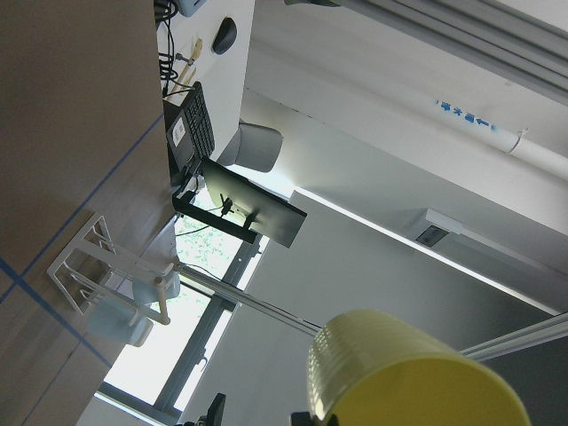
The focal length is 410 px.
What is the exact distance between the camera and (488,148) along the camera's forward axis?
249.5 cm

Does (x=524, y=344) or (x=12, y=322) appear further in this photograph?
(x=524, y=344)

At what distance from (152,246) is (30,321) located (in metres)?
0.454

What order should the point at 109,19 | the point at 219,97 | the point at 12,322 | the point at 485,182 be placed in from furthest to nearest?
the point at 485,182 → the point at 219,97 → the point at 12,322 → the point at 109,19

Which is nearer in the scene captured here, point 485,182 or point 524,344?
point 524,344

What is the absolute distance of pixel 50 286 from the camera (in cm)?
70.5

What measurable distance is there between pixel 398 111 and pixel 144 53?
2.102 m

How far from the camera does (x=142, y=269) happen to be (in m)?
0.698

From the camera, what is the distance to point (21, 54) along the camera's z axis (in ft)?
1.421

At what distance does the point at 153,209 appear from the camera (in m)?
1.009

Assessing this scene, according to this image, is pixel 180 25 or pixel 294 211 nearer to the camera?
pixel 180 25

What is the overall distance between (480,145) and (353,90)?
0.839 m

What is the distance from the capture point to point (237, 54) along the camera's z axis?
138.9cm

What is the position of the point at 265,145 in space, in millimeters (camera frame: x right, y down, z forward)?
(-111, -415, 2464)

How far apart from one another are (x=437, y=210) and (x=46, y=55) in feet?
8.156

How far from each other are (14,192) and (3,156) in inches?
2.40

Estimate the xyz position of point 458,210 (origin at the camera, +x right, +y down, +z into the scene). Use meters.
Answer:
(1.069, -0.028, 2.537)

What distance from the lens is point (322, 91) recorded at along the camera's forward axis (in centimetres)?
248.6

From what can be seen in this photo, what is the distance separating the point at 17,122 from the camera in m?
0.470

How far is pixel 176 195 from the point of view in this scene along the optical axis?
1.344 m

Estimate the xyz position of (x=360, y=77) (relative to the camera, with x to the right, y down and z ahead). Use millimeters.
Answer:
(457, -824, 2470)

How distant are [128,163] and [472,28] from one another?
60.7 cm

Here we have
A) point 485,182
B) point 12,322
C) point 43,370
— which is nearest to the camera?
point 12,322
